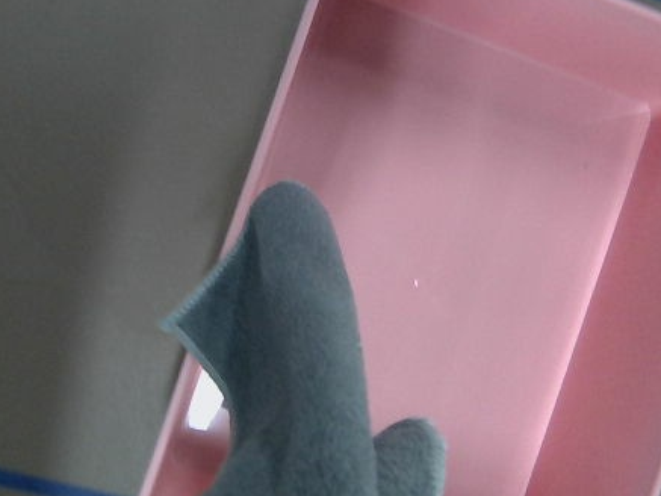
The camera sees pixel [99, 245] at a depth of forty centimetres.
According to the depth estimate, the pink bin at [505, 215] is forty-four centimetres from the camera.
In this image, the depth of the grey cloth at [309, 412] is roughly eighteen centimetres.
